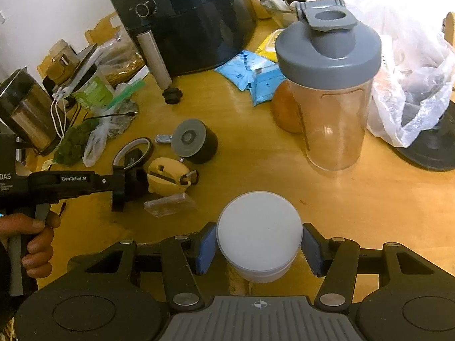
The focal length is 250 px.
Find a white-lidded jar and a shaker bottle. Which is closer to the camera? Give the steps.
White-lidded jar: pixel (258, 227), depth ≈ 12.5 cm
Shaker bottle: pixel (329, 54), depth ≈ 15.7 cm
Compare the depths: 12.5 < 15.7
Answer: white-lidded jar
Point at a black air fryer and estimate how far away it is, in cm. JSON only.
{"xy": [182, 3], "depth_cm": 36.5}
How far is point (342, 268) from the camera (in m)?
0.073
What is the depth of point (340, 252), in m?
0.084
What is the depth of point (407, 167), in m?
0.282
